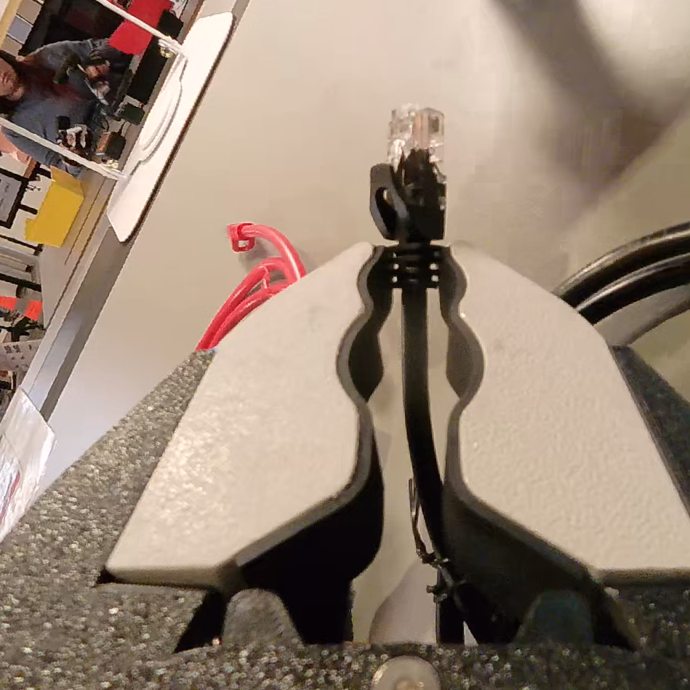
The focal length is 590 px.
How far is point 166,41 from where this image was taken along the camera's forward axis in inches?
22.39

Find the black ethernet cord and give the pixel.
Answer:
[416,172]

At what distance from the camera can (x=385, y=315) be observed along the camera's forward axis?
0.12 meters

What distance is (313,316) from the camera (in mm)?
102

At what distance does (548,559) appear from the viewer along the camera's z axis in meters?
0.06

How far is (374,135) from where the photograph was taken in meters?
0.25

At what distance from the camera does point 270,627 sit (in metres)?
0.06

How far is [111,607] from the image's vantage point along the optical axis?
0.07 meters
